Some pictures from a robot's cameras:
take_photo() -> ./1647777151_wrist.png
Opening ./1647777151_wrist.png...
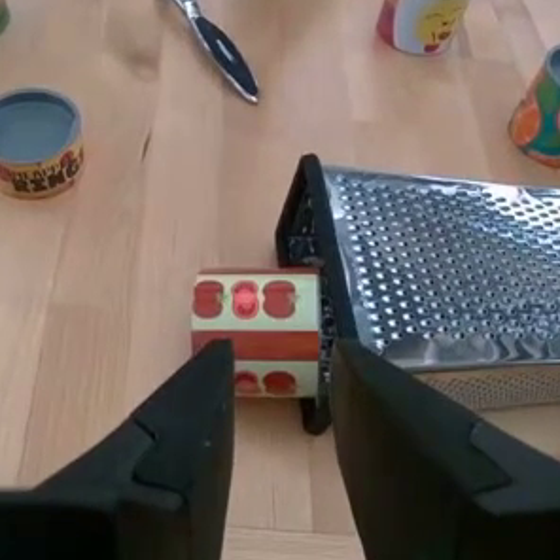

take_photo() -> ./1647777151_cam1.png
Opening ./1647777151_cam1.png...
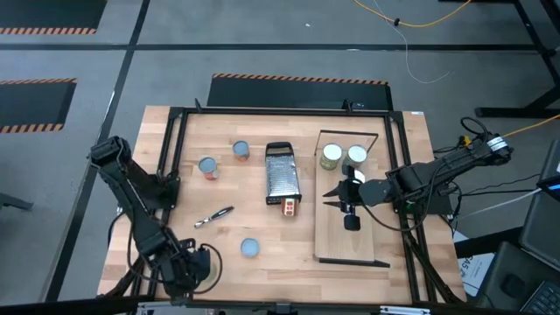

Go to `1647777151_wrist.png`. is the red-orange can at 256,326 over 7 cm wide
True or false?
False
